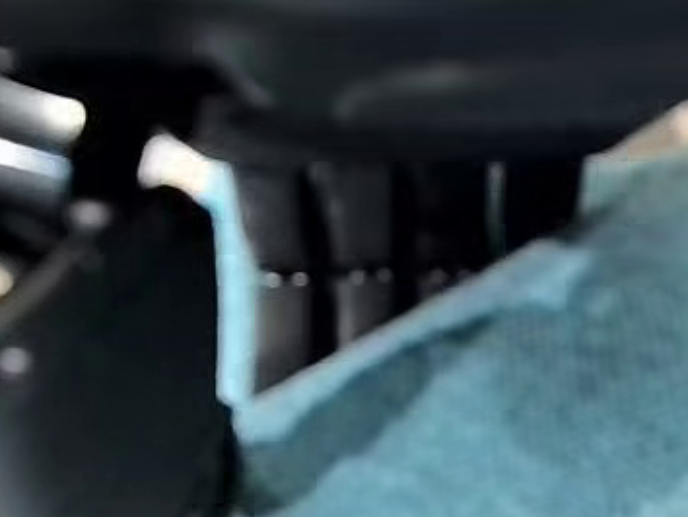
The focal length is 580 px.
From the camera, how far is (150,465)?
0.077 meters

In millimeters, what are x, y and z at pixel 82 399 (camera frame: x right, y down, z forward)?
(-26, 15, 65)

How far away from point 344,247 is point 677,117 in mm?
130

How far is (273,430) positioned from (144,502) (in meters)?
0.039

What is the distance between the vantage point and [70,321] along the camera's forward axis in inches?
2.45

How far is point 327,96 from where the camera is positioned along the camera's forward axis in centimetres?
6.4

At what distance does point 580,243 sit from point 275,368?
67 mm

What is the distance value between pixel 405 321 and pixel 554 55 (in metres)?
0.071

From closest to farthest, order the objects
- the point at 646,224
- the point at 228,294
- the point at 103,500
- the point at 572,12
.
1. the point at 572,12
2. the point at 103,500
3. the point at 646,224
4. the point at 228,294

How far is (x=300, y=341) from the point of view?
12.0 cm

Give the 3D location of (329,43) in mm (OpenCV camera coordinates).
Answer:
(-1, -20, 55)

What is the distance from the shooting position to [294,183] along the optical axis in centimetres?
11.0

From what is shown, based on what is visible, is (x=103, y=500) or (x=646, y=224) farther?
(x=646, y=224)

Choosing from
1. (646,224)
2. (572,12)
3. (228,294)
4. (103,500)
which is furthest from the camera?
(228,294)

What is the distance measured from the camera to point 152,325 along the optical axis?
0.071 metres

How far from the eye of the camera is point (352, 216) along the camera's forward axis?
0.375ft

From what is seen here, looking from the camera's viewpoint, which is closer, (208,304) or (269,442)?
(208,304)

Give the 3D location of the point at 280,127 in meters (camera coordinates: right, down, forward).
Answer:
(-0.007, -0.015, 0.071)

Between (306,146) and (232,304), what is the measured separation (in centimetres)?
7.0

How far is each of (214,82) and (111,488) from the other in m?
0.048

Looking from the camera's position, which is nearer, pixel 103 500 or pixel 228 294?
pixel 103 500

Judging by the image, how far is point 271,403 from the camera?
116mm

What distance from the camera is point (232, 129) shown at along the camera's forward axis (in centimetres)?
7.2
